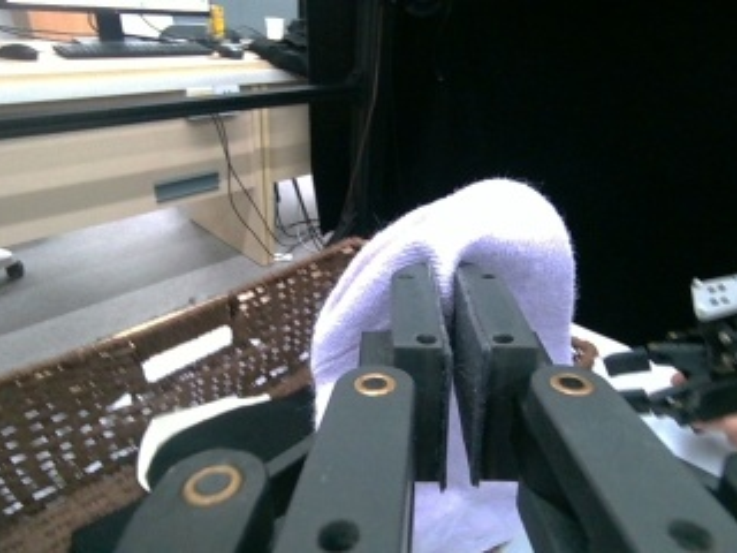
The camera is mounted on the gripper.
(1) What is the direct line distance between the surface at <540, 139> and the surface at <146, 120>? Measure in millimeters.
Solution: 975 mm
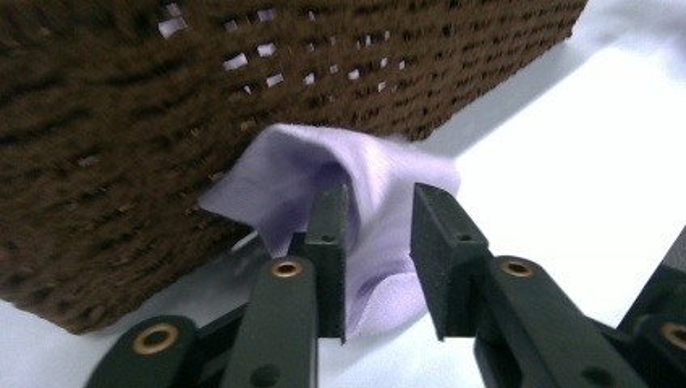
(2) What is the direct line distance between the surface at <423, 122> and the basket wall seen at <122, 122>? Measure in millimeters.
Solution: 153 mm
